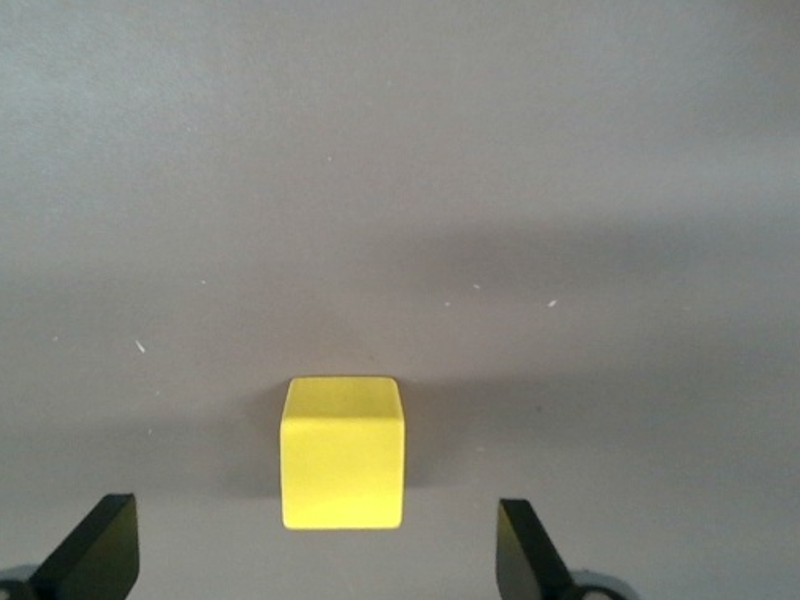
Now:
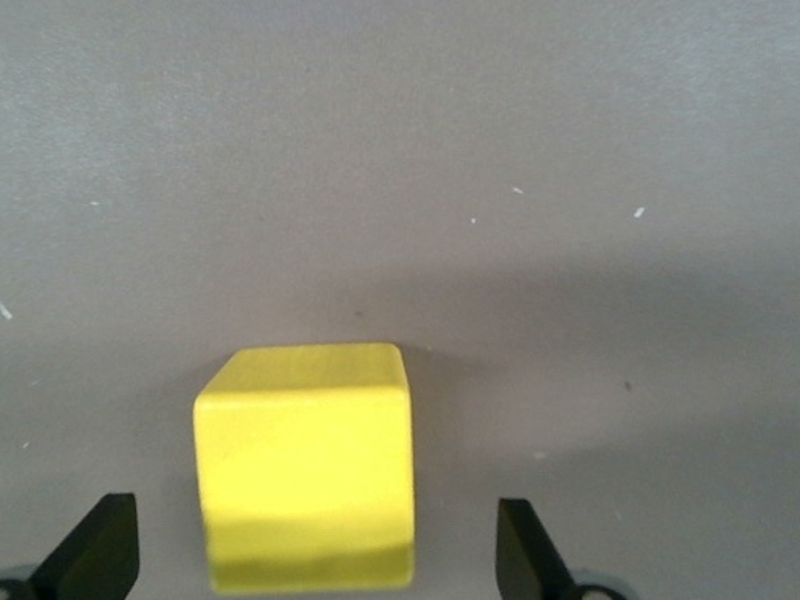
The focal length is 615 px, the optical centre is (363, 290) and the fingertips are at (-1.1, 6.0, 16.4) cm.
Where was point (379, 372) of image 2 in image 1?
[385, 406]
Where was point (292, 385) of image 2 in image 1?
[335, 413]
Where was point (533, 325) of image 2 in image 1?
[482, 369]
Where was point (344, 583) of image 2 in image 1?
[362, 526]
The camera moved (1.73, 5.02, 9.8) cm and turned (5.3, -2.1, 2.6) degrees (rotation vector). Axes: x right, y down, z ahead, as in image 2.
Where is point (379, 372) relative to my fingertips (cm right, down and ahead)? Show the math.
Same point in image 1: (385, 406)
Lens distortion: small
Corrected for the turn = (385, 406) rotated by (-5.3, 2.1, -2.6) degrees = (415, 465)
Parallax in y = 465 - 372 = 93 px
Pixels from centre = 465 - 290 = 175 px
Depth = (focal length × move down - pixels from centre × move ahead) / parallax = (615 × 5.02 - 175 × 9.8) / 93 = (3087.3 - 1715) / 93 = 1372.3 / 93 = 14.8 cm
Right of the camera = (x - centre x) × depth / focal length = (379 - 363) × 14.8 / 615 = 0.4 cm
Down from the camera = (y - centre y) × depth / focal length = (372 - 290) × 14.8 / 615 = 2.0 cm
Offset = (right, down, depth) - fingertips = (0.4, 2.0, 14.8) - (-1.1, 6.0, 16.4) = (1.5, -4.0, -1.6) cm
If I closed now, would that point be between the fingertips? no
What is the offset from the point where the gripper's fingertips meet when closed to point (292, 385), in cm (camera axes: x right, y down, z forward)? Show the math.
Same point in image 1: (335, 413)
Lens distortion: small
Corrected for the turn = (335, 413) rotated by (-5.3, 2.1, -2.6) degrees = (364, 474)
Parallax in y = 474 - 385 = 89 px
Pixels from centre = 474 - 290 = 184 px
Depth = (focal length × move down - pixels from centre × move ahead) / parallax = (615 × 5.02 - 184 × 9.8) / 89 = (3087.3 - 1803.2) / 89 = 1284.1 / 89 = 14.4 cm
Right of the camera = (x - centre x) × depth / focal length = (292 - 363) × 14.4 / 615 = -1.7 cm
Down from the camera = (y - centre y) × depth / focal length = (385 - 290) × 14.4 / 615 = 2.2 cm
Offset = (right, down, depth) - fingertips = (-1.7, 2.2, 14.4) - (-1.1, 6.0, 16.4) = (-0.6, -3.8, -2.0) cm
If I closed now, would that point be between the fingertips? no
